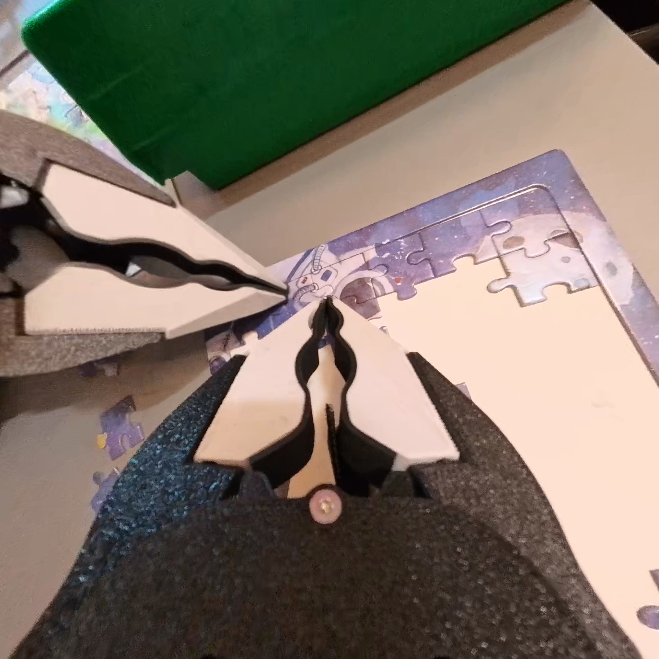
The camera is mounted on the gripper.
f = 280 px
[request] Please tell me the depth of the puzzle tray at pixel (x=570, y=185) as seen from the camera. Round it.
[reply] 0.14 m
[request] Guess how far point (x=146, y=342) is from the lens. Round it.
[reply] 0.11 m
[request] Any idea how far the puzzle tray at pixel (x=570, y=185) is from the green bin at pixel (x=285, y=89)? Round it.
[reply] 0.15 m
